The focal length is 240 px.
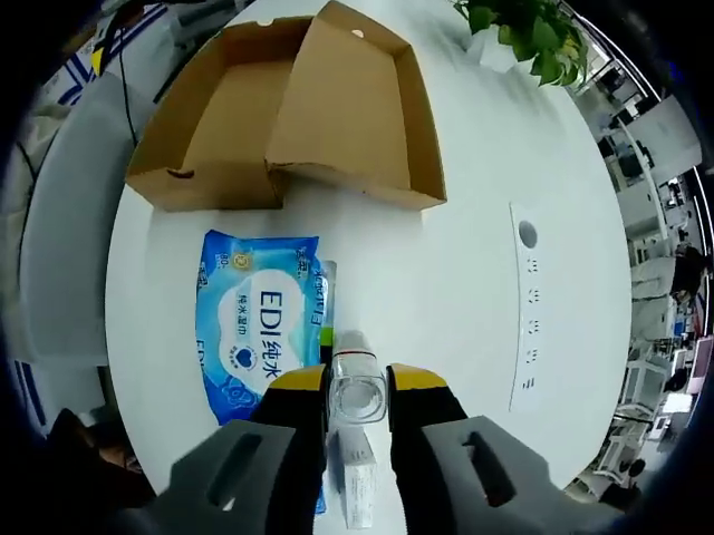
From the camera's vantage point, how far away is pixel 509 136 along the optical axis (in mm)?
296

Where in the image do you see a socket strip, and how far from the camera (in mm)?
(524, 307), 247 mm

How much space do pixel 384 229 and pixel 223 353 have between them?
0.193 metres

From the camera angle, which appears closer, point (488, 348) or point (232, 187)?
point (232, 187)

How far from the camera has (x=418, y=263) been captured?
0.777ft

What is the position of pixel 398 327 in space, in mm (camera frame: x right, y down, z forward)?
(40, 63, 224)

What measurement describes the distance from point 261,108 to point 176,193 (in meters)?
0.165

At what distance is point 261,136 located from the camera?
0.236m

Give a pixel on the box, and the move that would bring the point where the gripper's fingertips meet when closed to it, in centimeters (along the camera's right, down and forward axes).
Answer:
(346,112), offset (-2.3, -20.7, 7.2)

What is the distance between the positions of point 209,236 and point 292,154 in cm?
9.5

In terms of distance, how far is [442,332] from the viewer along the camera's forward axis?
0.228 m

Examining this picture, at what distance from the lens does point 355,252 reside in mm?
231

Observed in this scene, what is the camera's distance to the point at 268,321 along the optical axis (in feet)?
0.574

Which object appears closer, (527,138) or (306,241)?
(306,241)

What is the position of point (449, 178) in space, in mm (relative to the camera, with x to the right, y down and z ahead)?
(111, -104, 260)

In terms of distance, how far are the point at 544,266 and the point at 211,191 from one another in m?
0.416

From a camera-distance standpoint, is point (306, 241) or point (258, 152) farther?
point (258, 152)

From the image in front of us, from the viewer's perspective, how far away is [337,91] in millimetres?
194

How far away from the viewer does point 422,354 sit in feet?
0.729

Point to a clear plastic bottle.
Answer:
[357, 392]
